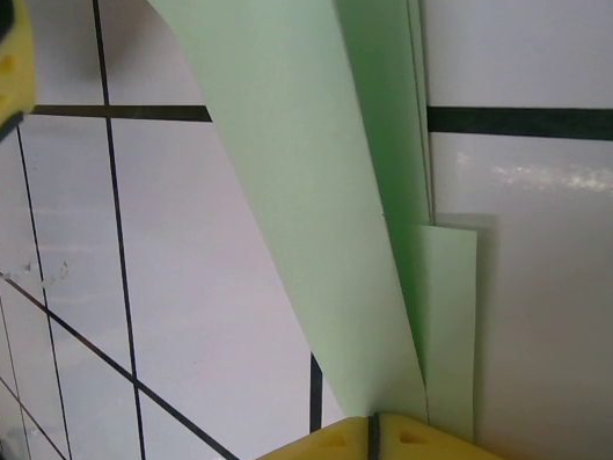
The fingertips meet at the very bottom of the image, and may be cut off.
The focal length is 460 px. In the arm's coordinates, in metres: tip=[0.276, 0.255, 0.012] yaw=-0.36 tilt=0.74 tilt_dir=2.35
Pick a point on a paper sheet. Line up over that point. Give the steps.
Paper sheet: at (330, 163)
Going straight down, the gripper lands at: (386, 433)
Error right in the picture ≈ -0.007 m
Error up in the picture ≈ 0.055 m
Picture right, in the arm's axes = (cos(yaw), sin(yaw)) = (cos(-0.36), sin(-0.36)) = (0.936, -0.352)
Picture up, in the arm's axes = (-sin(yaw), cos(yaw)) = (0.352, 0.936)
Move = error right × picture right + error up × picture up = -0.007 × (0.936, -0.352) + 0.055 × (0.352, 0.936) = (0.013, 0.054) m
Target = tip + move = (0.276, 0.255) + (0.013, 0.054) = (0.289, 0.309) m
Distance to move = √(0.013² + 0.054²) = 0.056 m
Lined up before the move (within 0.02 m)? 0.056 ≥ 0.02, so no
